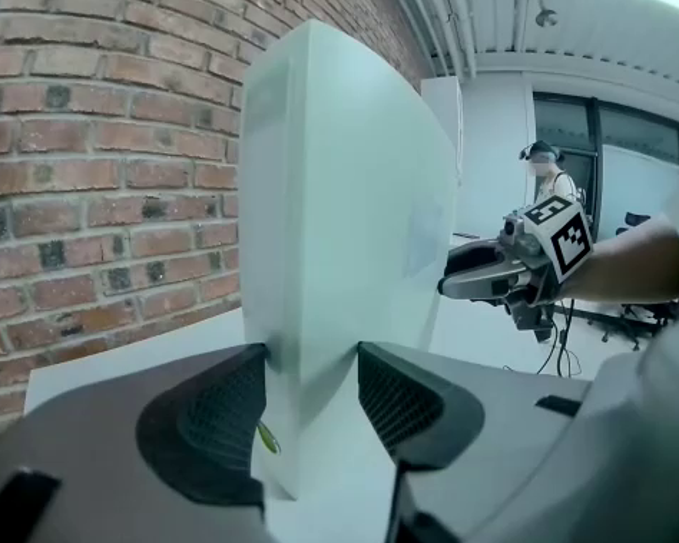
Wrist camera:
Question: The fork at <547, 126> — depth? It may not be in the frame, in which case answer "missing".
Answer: missing

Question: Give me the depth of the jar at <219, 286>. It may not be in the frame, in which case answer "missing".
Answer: missing

Question: Range to point <492, 155>?
Answer: Roughly 1932 mm.

Question: Find the box and give the pixel. It may not be in the frame, in which case answer "missing".
Answer: <348, 172>

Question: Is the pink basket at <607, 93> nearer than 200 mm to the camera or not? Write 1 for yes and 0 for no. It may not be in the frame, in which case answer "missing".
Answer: missing

